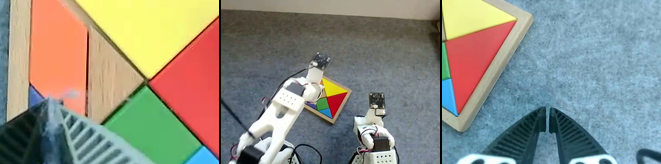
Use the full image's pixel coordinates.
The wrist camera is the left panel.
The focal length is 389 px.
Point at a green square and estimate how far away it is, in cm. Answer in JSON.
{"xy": [150, 131], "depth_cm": 17.0}
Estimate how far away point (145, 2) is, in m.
0.173
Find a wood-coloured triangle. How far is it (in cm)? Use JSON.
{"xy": [109, 74], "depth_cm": 17.6}
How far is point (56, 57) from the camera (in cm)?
17.7
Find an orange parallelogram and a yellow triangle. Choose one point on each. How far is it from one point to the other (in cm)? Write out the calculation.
Orange parallelogram: at (58, 45), depth ≈ 17.7 cm
Yellow triangle: at (153, 2), depth ≈ 17.3 cm
Difference in the image plane ≈ 4.7 cm
Depth difference = 17.7 − 17.3 = 0.4 cm
Total distance = √(difference in the image plane² + depth difference²) = √(4.7² + 0.4²) = 4.7 cm
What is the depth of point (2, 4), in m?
0.185
